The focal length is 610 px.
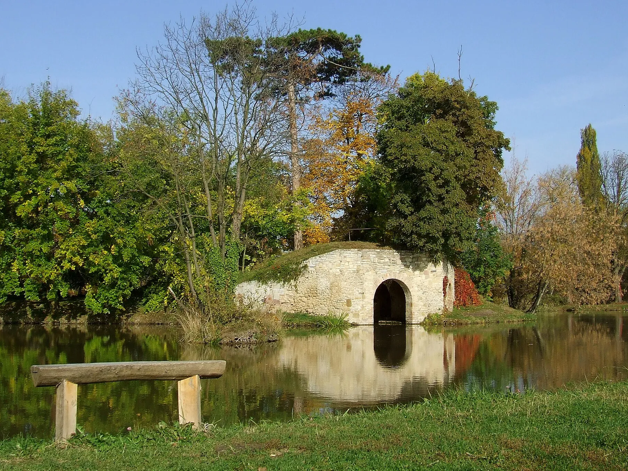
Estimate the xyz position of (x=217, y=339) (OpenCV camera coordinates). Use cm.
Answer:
(-281, 302, 1776)

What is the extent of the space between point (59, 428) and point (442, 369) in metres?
8.67

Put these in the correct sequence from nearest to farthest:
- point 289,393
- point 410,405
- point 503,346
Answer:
point 410,405 < point 289,393 < point 503,346

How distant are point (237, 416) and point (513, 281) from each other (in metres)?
26.8

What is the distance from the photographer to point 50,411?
8.98 metres

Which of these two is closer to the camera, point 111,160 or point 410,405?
point 410,405

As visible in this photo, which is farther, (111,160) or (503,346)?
(111,160)

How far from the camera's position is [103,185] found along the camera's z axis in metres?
26.3

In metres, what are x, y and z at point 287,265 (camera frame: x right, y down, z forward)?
(-1.08, 1.22, 24.94)

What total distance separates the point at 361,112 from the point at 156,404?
25.0 meters

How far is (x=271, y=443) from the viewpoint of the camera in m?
5.98

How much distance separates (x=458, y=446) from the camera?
5598 mm

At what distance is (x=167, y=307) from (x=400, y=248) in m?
11.0

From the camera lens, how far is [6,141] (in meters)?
24.9

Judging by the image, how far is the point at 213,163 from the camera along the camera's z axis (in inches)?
879

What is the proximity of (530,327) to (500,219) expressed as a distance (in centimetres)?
1020

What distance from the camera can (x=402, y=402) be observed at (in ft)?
30.9

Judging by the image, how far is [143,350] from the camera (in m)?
16.9

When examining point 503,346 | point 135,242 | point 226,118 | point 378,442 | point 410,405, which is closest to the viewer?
point 378,442

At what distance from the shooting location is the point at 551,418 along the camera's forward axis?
6.72m

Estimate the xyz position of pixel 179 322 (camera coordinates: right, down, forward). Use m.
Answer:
(-4.94, 3.19, 22.36)

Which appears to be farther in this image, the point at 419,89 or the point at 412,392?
the point at 419,89

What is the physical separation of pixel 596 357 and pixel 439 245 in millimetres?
9922
